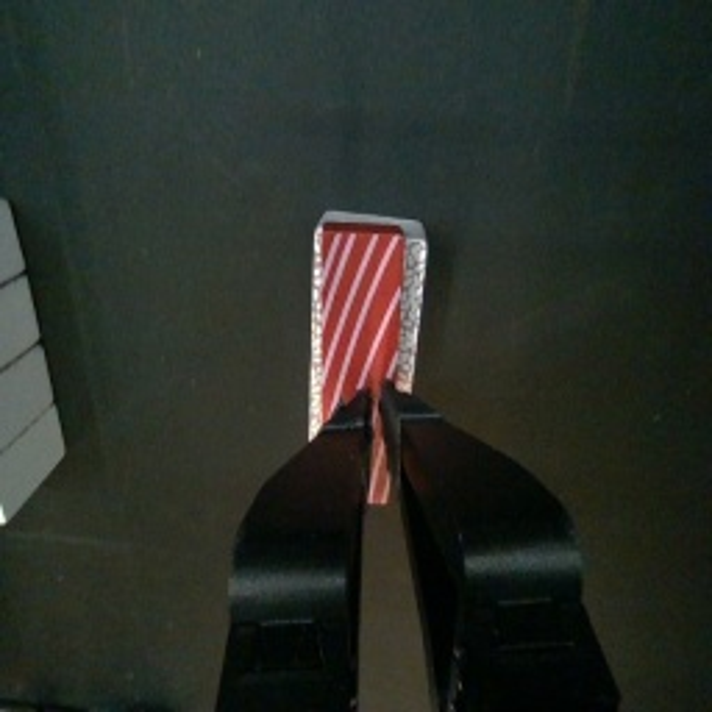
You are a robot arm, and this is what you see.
Q: Has the spot at (674, 90) got more than 10cm of space between it and the camera? Reply YES or NO.
A: YES
Q: Report the depth value at the spot at (624, 518).
A: 18.3cm
Q: Check whether the distance from the camera to the spot at (529, 162) is below 6cm. Reply YES or NO.
A: NO
Q: Please tell me whether the spot at (229, 385) or the spot at (262, 48) is farther from the camera.
A: the spot at (229, 385)
Q: Find the depth of the spot at (465, 179).
A: 15.6cm
Q: Estimate the camera's range to the spot at (454, 374).
A: 17.4cm
Q: need distance the spot at (529, 162) to the spot at (454, 374)
A: 6.4cm
